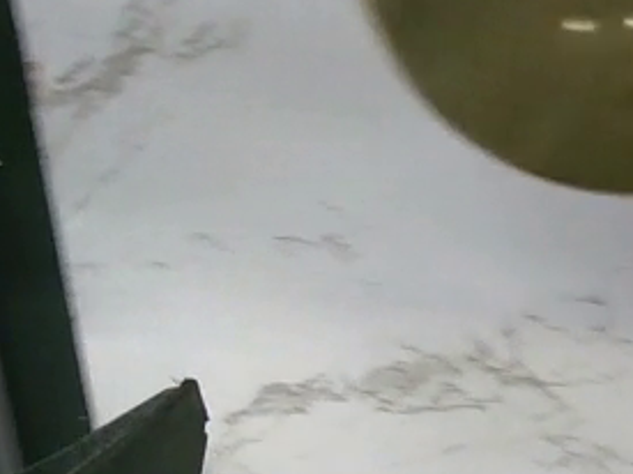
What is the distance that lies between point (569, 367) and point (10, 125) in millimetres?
157

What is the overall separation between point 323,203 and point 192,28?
0.049 meters

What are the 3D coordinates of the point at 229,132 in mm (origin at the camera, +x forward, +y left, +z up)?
(217, 19, 24)

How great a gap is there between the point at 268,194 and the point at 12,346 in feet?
0.353

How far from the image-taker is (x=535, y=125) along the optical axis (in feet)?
0.417

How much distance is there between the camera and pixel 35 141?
250 mm

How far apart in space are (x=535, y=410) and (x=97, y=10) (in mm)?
142

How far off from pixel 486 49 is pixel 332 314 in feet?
0.387

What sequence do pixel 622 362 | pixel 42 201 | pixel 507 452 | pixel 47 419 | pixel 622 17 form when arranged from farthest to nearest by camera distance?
pixel 47 419 → pixel 42 201 → pixel 507 452 → pixel 622 362 → pixel 622 17

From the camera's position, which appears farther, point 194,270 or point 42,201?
point 42,201

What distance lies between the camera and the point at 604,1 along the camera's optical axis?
0.118m

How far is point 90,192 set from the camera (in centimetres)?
23.4

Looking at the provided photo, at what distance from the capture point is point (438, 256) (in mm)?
217

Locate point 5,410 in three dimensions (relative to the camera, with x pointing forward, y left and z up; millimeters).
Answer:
(293, 94, -54)

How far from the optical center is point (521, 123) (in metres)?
0.128

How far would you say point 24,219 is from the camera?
0.861 feet

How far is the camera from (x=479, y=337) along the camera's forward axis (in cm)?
22.4

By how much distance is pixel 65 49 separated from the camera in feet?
0.718

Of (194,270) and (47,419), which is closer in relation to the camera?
(194,270)

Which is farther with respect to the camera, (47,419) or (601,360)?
(47,419)

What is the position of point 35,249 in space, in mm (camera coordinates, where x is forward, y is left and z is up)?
(265, 76, -4)

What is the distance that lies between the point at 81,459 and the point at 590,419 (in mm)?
151

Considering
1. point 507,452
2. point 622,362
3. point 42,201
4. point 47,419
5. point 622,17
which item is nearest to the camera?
point 622,17
